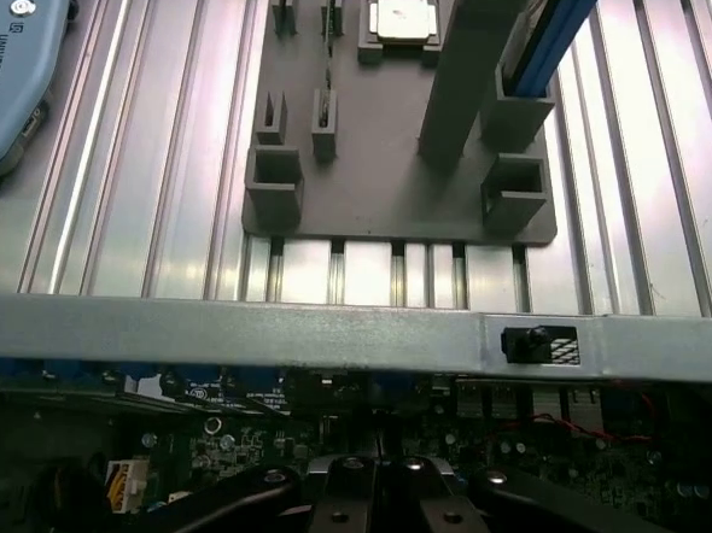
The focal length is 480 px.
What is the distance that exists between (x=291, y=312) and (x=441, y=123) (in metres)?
0.217

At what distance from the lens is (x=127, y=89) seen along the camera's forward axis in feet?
1.170

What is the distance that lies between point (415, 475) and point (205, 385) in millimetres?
82

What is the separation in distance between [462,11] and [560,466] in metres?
0.232

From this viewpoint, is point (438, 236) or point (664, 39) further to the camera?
point (664, 39)

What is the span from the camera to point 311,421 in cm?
25.4

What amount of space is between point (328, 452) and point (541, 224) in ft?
0.654

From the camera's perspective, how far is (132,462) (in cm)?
22.6

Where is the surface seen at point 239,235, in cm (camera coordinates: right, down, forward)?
(-7.7, -2.0, 31.6)

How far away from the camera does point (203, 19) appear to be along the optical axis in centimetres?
38.6

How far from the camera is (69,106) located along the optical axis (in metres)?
0.349

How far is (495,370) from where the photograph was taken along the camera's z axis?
0.118 metres

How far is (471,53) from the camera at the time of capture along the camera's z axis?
24.2 cm

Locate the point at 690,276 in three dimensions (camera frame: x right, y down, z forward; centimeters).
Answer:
(22.1, 0.7, 31.2)

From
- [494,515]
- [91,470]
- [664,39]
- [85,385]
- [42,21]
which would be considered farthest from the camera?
[664,39]

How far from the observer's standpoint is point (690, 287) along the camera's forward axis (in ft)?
1.014

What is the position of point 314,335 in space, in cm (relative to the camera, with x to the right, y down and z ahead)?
(-1.0, 1.7, 11.9)

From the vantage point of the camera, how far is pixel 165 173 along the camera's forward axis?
0.332m

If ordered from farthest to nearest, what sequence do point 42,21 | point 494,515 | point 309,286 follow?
point 42,21 → point 309,286 → point 494,515

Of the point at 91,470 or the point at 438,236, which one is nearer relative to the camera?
the point at 91,470

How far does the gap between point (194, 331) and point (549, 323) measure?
0.091 m

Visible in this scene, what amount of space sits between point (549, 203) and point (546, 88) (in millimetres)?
74

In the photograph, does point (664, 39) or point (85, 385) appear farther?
point (664, 39)
